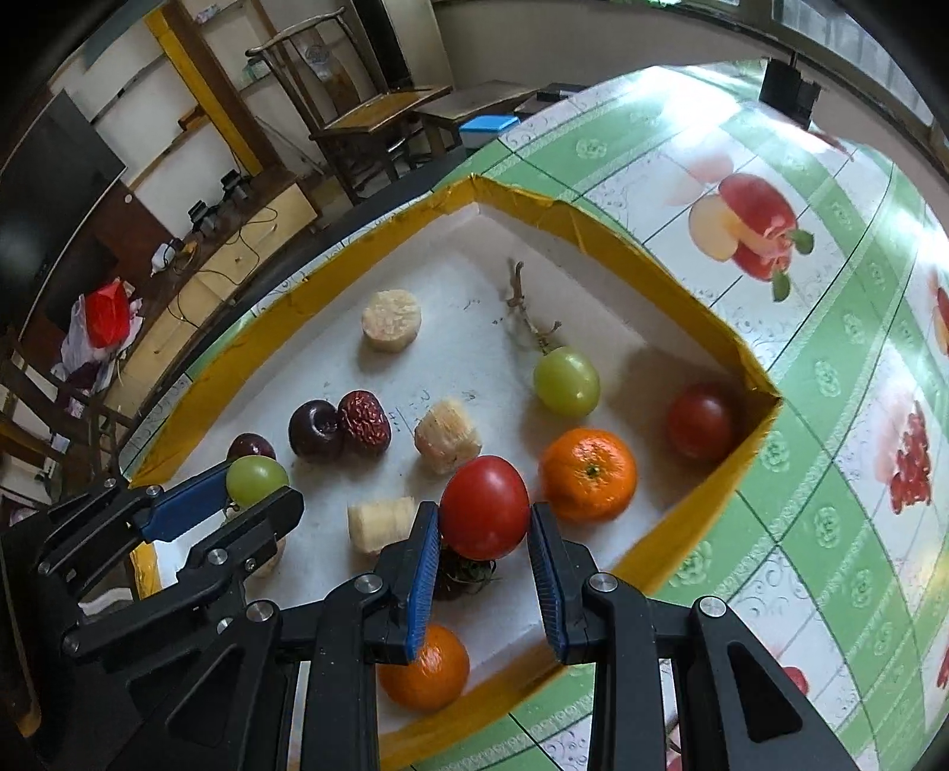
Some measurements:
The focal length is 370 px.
the tomato @ <486, 504>_width	3 centimetres.
further back: the dark round fruit @ <314, 432> or the yellow-green grape @ <255, 477>	The dark round fruit.
the dark round fruit @ <314, 432> / the yellow-green grape @ <255, 477> distance	3 centimetres.
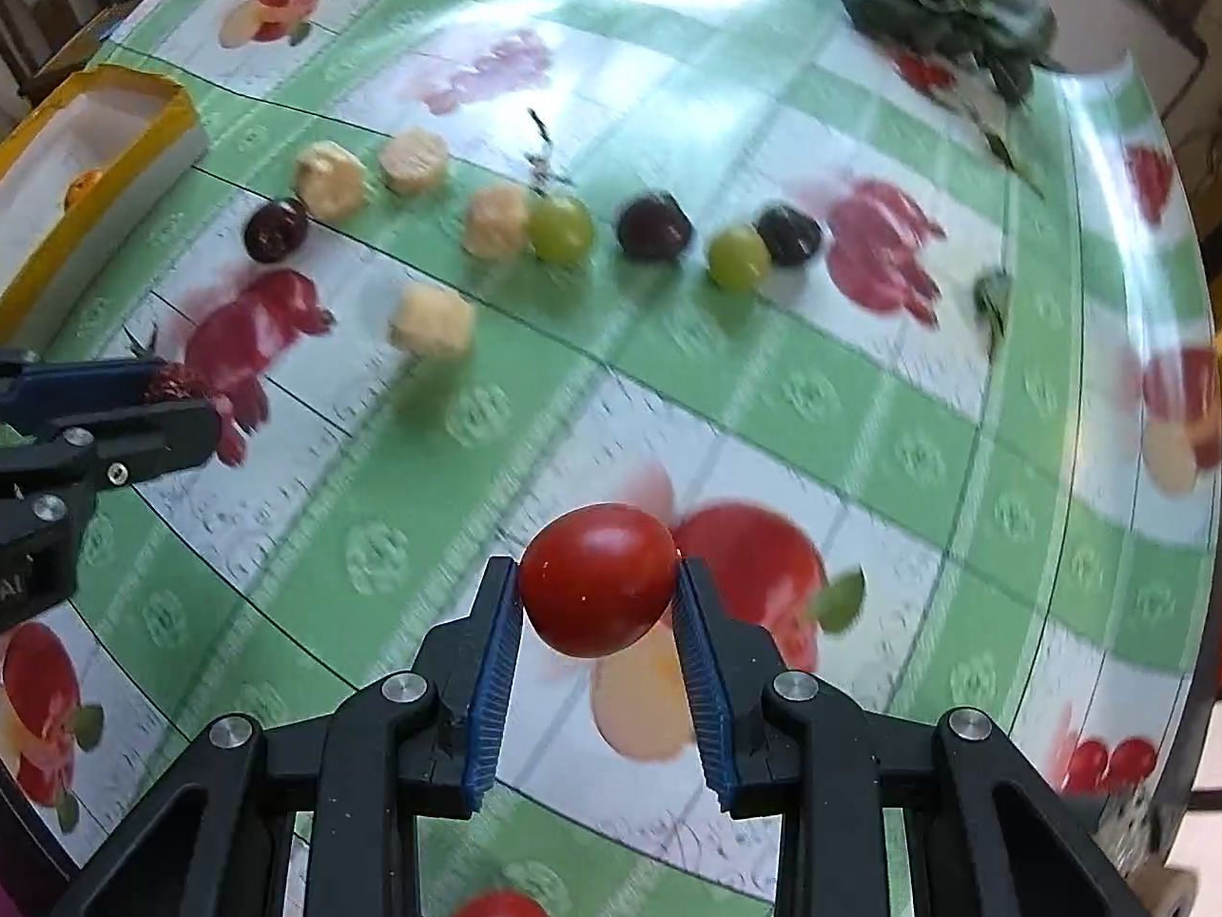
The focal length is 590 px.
the smooth round tomato @ <599, 569>_width	3 centimetres.
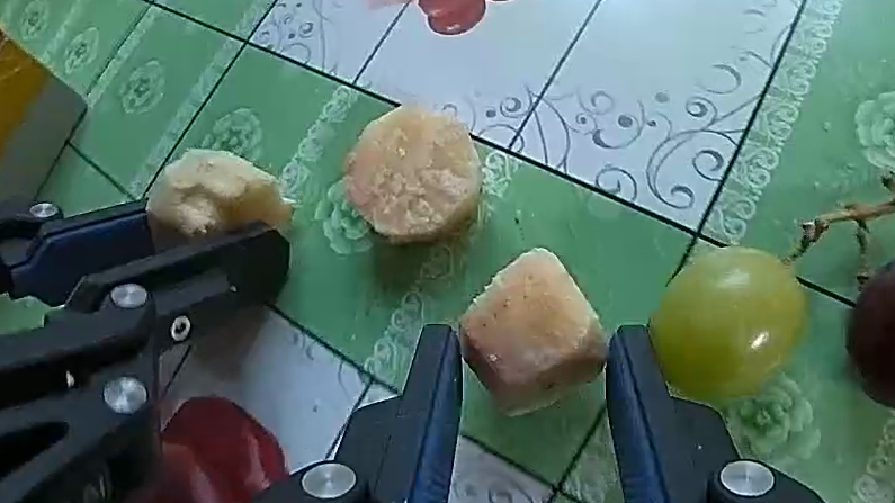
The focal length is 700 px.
the pale banana chunk @ <529, 330>_width	2 centimetres.
